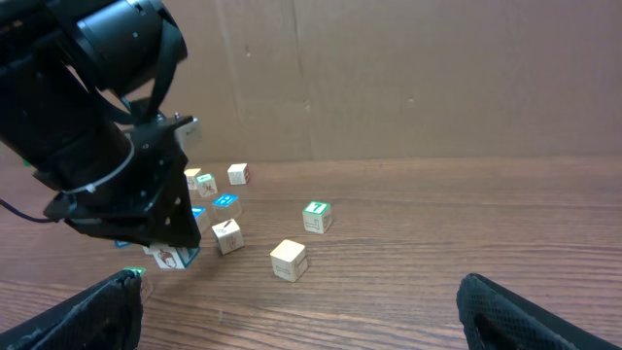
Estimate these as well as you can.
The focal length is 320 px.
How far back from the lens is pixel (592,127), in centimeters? 50.6
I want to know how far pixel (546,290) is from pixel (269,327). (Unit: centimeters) 26.8
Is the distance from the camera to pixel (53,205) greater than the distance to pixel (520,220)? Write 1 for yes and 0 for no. 0
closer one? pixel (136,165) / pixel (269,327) pixel (136,165)
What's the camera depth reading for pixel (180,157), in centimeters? 26.1
